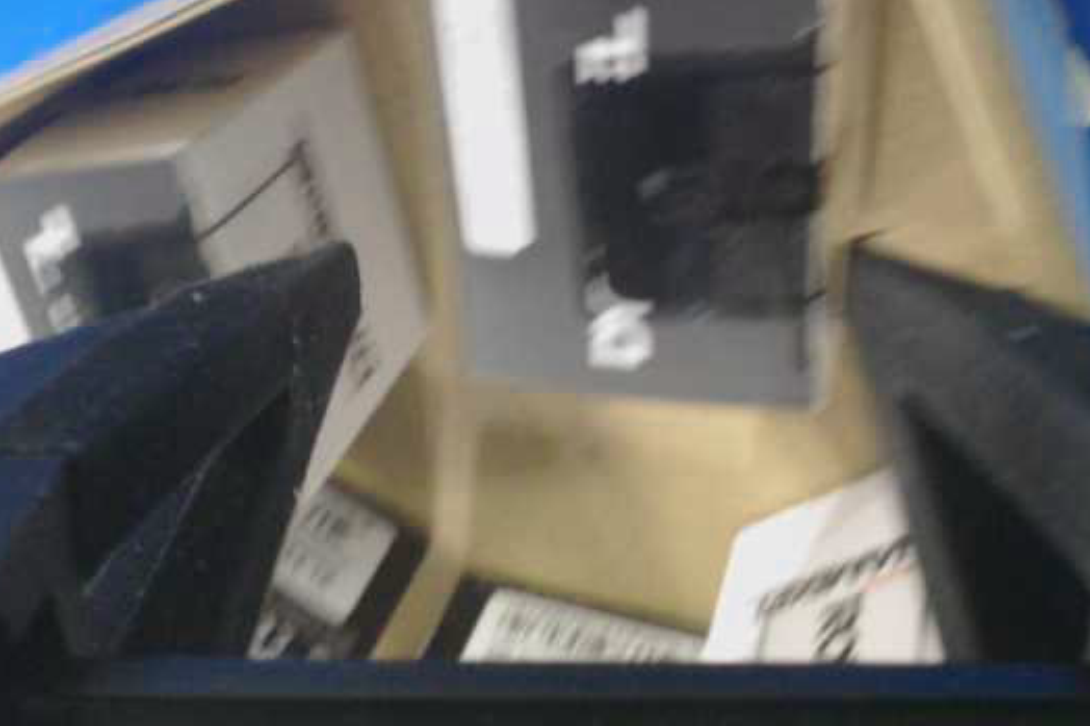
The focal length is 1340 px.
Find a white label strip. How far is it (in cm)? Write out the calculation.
Position in the image: (473, 3)
Endpoints: (447, 119), (524, 111)
Span in the image = sqrt((524 - 447)^2 + (119 - 111)^2) = 77 px
True span: about 1.0 cm
Depth = focal length * true span / span in the image = 1340 * 1.0 / 77 = 17.4 cm
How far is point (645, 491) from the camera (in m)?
0.252
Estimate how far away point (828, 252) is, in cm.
16.4
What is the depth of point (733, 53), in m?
0.153
